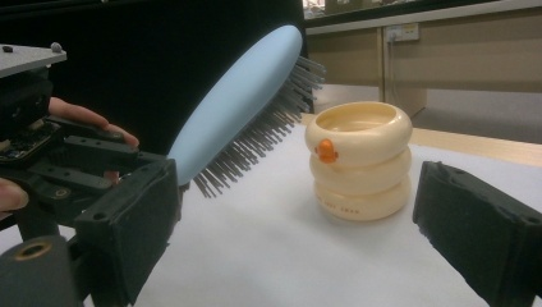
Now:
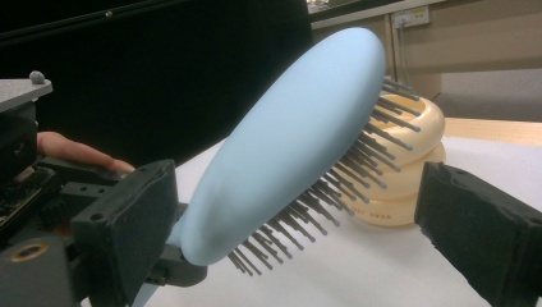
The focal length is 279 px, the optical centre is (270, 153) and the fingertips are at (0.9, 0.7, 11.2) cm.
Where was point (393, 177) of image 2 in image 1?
[361, 175]
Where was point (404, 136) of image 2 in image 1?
[372, 139]
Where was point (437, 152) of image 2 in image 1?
[404, 157]
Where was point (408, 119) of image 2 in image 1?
[377, 124]
